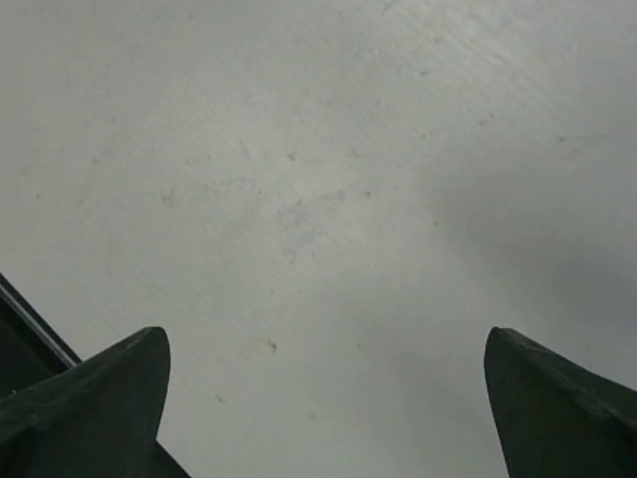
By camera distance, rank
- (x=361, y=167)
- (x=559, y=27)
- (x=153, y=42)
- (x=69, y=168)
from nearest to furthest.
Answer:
(x=559, y=27)
(x=361, y=167)
(x=153, y=42)
(x=69, y=168)

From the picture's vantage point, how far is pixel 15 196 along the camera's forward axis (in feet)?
1.207

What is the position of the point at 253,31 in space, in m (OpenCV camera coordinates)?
(-0.033, -0.106, 0.304)

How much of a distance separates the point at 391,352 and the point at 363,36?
16.1 centimetres

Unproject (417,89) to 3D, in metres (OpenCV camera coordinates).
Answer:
(0.048, -0.072, 0.283)

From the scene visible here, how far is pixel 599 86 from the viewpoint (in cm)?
25.8

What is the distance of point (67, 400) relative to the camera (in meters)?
0.095

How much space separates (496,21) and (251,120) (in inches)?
5.11

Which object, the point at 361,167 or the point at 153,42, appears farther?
the point at 153,42

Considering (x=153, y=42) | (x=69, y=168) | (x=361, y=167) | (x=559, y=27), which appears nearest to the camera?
(x=559, y=27)

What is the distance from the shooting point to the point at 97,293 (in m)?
0.361

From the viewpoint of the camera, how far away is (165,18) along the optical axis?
31.8 cm

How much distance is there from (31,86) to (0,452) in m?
0.327

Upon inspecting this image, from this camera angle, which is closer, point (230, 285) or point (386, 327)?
point (386, 327)

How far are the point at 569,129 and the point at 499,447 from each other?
0.535 ft

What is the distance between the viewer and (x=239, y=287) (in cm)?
32.9

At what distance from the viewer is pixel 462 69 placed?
27.5 cm

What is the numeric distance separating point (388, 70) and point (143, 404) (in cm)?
21.1

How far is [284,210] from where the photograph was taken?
31.4cm

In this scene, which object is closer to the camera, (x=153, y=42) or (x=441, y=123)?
(x=441, y=123)

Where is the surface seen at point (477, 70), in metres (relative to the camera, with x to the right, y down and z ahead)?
(0.074, -0.078, 0.273)

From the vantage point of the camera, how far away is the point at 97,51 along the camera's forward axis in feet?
1.095

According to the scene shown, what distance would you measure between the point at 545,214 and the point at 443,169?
0.053 metres
